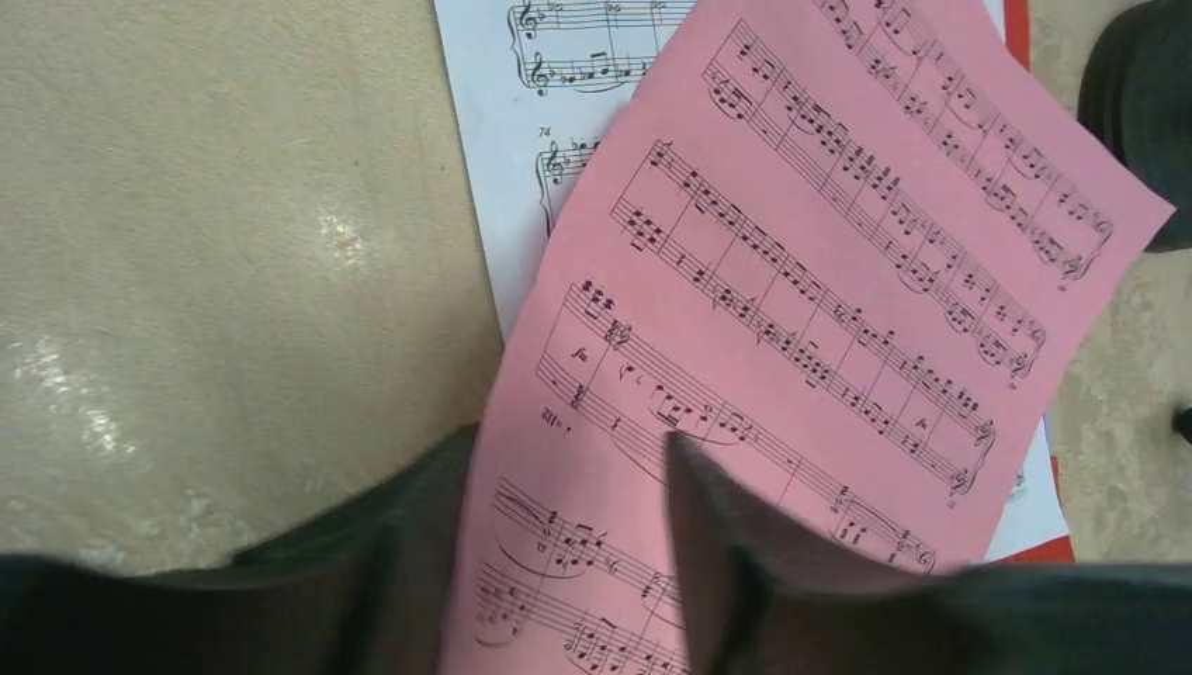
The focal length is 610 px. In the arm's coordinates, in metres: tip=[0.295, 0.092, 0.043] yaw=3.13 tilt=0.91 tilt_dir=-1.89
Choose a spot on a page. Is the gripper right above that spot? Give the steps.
Page: at (838, 260)
Where the gripper would land: (539, 425)
Offset right in the image ≈ 0.105 m
Offset up in the image ≈ 0.053 m
Image right, in the arm's axes = (cos(yaw), sin(yaw)) = (cos(3.13), sin(3.13)) = (-1.000, 0.012)
Image up, in the arm's axes = (-sin(yaw), cos(yaw)) = (-0.012, -1.000)
Move = offset right × image right + offset up × image up = 0.105 × (-1.000, 0.012) + 0.053 × (-0.012, -1.000) = (-0.106, -0.052) m
Target = tip + move = (0.295, 0.092) + (-0.106, -0.052) = (0.189, 0.040) m
Distance to move = √((-0.106)² + (-0.052)²) = 0.118 m
Lined up (within 0.02 m)? 0.118 ≥ 0.02, so no
